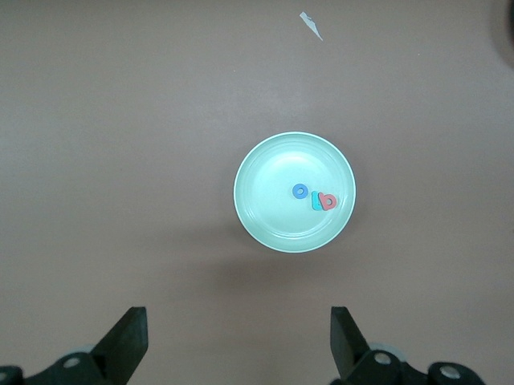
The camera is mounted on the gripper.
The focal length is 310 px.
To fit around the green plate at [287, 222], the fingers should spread 20cm.
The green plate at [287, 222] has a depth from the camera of 53cm.
